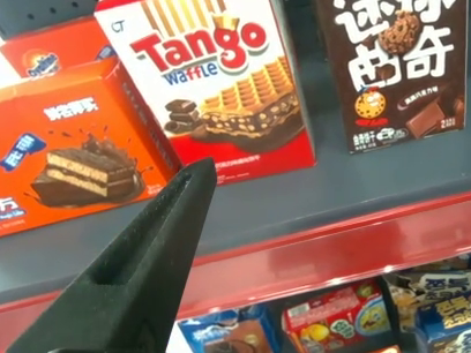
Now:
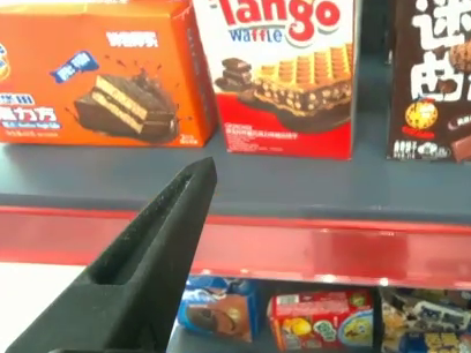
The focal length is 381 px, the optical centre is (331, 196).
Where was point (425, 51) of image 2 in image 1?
[355, 45]
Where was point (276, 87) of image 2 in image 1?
[225, 116]
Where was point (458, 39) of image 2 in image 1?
[383, 25]
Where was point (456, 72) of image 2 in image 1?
[390, 56]
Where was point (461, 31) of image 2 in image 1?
[383, 18]
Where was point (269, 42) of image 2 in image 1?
[205, 76]
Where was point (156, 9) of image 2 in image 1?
[86, 74]
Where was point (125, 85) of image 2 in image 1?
[77, 155]
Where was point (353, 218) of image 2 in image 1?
[334, 220]
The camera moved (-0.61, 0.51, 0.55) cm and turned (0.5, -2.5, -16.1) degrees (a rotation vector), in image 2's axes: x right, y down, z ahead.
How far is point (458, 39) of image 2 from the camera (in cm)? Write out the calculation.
In image 1: (383, 25)
Lens distortion: small
Without the rotation = (383, 25) rotated by (-0.5, 2.5, 16.1) degrees = (445, 51)
Shift in x = 445 - 458 = -13 px
Pixels from centre = 445 - 331 = 114 px
Depth = (focal length * move right - pixels from centre * move ahead) / shift = (381 * (-0.61) - 114 * 0.55) / (-13) = (-232.41 - 62.7) / (-13) = -295.11 / (-13) = 22.7 cm
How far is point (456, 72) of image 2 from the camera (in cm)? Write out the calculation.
In image 1: (390, 56)
Lens distortion: small
Without the rotation = (390, 56) rotated by (-0.5, 2.5, 16.1) degrees = (443, 83)
Shift in x = 443 - 456 = -13 px
Pixels from centre = 443 - 331 = 112 px
Depth = (focal length * move right - pixels from centre * move ahead) / shift = (381 * (-0.61) - 112 * 0.55) / (-13) = (-232.41 - 61.6) / (-13) = -294.01 / (-13) = 22.6 cm
